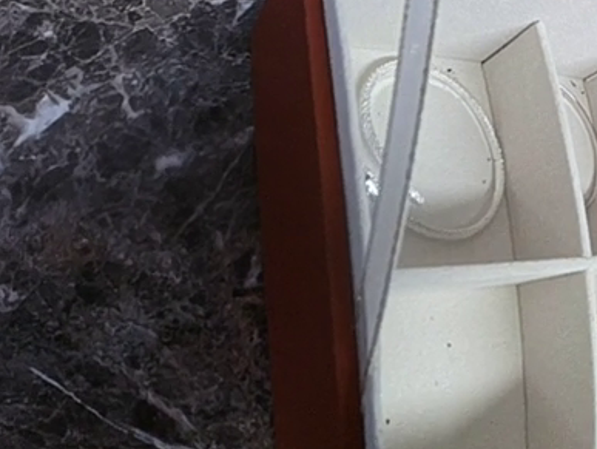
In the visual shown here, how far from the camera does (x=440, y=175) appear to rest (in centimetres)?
16.6

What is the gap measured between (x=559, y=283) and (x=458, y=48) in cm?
8.4

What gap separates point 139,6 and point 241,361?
0.379 ft

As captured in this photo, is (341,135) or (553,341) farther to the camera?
(553,341)

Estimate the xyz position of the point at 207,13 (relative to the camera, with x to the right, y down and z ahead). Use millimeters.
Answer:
(-30, -69, 163)

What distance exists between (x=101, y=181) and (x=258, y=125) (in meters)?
0.048

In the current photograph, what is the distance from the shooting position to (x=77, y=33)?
150 mm

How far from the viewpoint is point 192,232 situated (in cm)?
14.9

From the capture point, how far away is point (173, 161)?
152 millimetres

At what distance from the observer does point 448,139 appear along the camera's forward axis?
16.9 centimetres

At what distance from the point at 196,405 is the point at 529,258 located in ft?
0.363

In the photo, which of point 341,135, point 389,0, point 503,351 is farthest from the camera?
point 503,351

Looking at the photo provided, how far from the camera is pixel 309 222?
0.102 m

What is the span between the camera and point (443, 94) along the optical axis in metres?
0.172

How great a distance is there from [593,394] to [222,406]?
4.15 inches

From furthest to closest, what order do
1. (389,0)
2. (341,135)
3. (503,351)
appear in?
(503,351), (389,0), (341,135)

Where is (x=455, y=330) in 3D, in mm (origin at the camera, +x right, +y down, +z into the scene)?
(48, 33, 156)

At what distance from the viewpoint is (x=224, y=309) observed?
14.8cm

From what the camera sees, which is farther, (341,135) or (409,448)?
(409,448)

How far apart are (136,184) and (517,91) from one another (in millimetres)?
125

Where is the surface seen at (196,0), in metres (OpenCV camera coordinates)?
(-0.034, -0.074, 0.163)

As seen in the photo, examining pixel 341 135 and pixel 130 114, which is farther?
pixel 130 114

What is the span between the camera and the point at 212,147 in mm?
156
